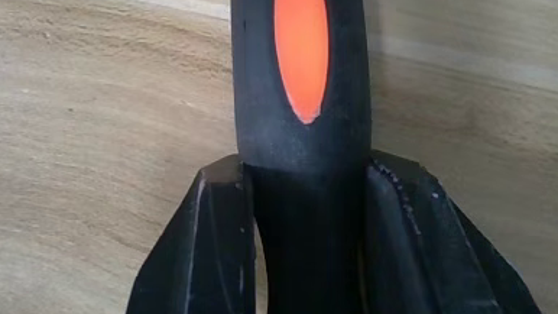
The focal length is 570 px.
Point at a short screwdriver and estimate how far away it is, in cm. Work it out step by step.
Pixel: (297, 19)
Edge pixels: (247, 165), (366, 159)
Size in pixels = sqrt((366 - 247)^2 + (165 - 159)^2) = 119 px
True size: about 1.9 cm
Distance = focal length * true size / size in pixels = 570 * 1.9 / 119 = 9.1 cm
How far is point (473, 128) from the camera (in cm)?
11.4
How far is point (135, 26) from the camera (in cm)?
13.0
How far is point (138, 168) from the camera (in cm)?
11.9
